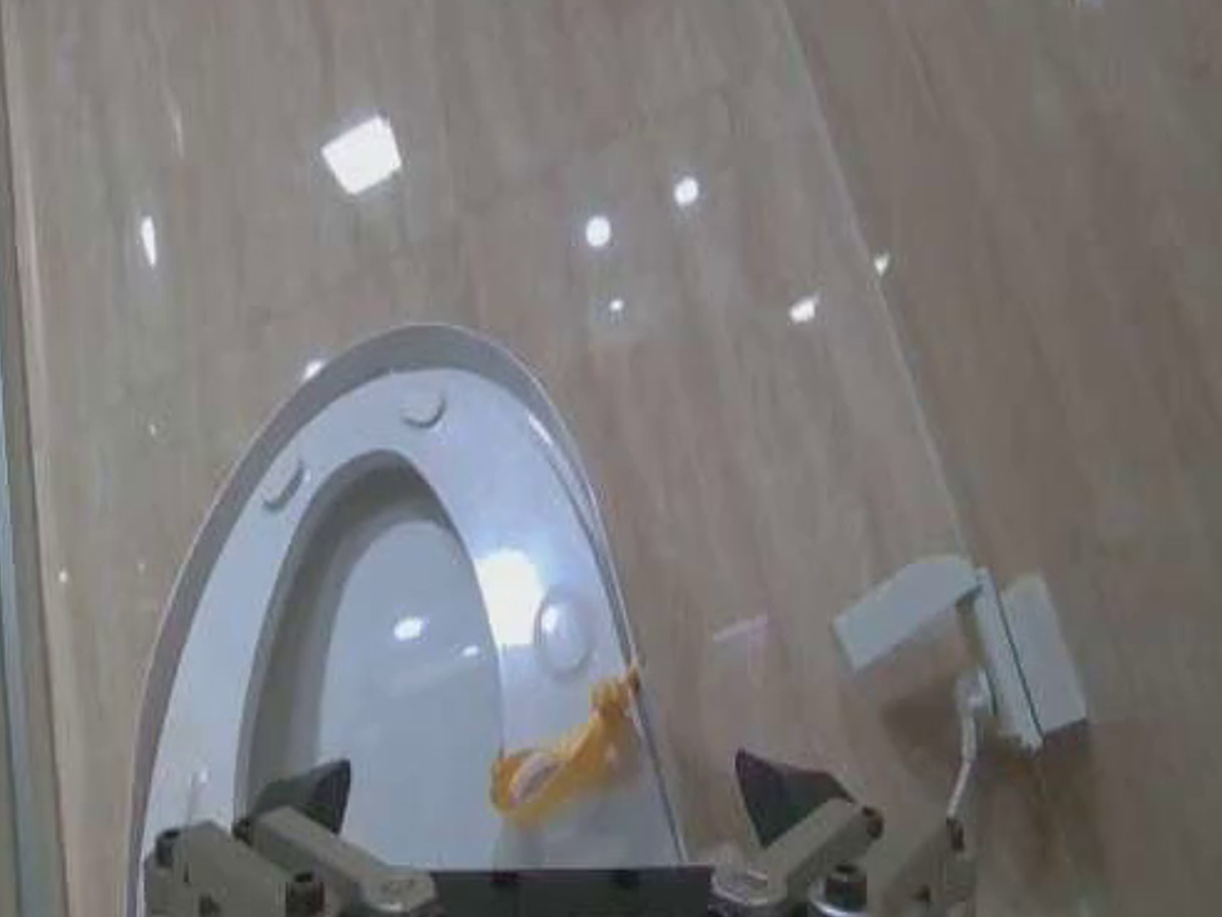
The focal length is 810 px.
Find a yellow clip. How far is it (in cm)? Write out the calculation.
Position in the image: (535, 779)
Edge pixels: (500, 808), (633, 708)
Span in pixels = √((633 − 500)² + (808 − 708)²) = 166 px
Real span ≈ 8.5 cm
Distance from the camera = focal length × real span / span in pixels = 810 × 8.5 / 166 = 41.5 cm
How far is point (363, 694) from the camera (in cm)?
58.6
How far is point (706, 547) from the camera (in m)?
0.80
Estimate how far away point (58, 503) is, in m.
1.03
